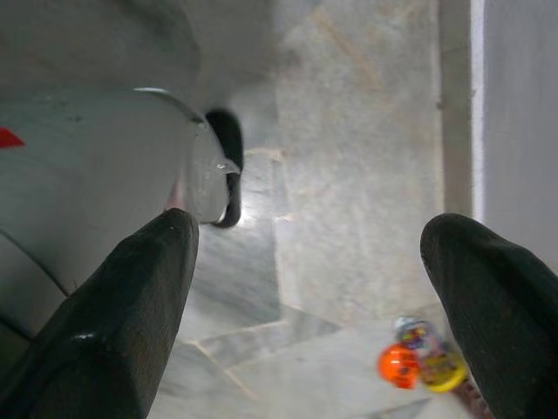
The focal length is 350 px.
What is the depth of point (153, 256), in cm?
7.3
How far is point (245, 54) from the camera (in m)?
0.556
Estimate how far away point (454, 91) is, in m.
0.585
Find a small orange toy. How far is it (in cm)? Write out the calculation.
Position in the image: (398, 366)
Edges: (380, 355), (417, 375)
Size in pixels = √((417 - 380)² + (375 - 355)²) = 42 px
Physical size ≈ 8.0 cm
Depth = focal length × physical size / size in pixels = 350 × 8.0 / 42 = 66.7 cm
